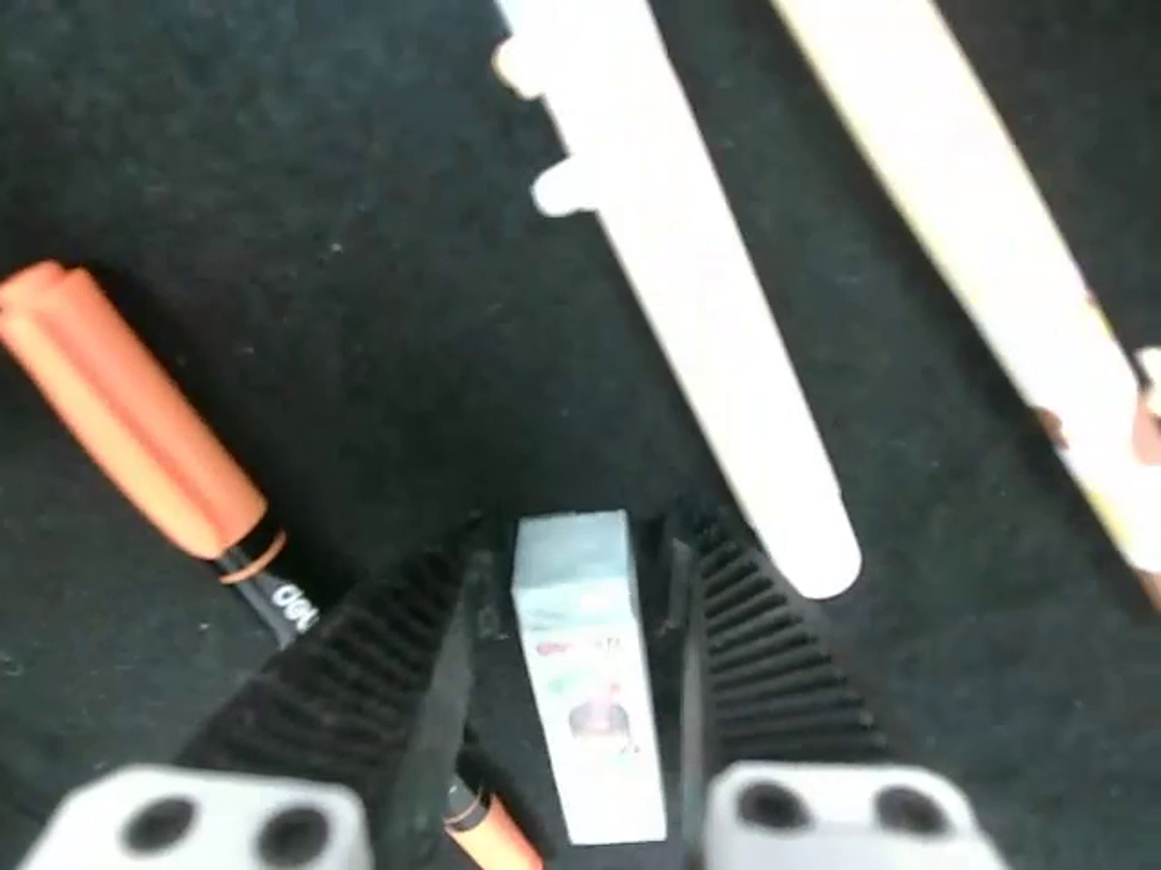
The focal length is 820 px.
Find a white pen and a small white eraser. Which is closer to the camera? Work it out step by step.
White pen: at (682, 345), depth ≈ 9.3 cm
Small white eraser: at (581, 698), depth ≈ 12.0 cm
Compare the depths: 9.3 < 12.0
Closer: white pen
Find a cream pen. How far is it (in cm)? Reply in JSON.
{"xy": [969, 198], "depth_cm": 8.4}
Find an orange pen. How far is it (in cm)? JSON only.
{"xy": [138, 425], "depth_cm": 10.3}
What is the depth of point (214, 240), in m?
0.10
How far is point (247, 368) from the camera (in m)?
0.11
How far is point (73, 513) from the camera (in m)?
0.12
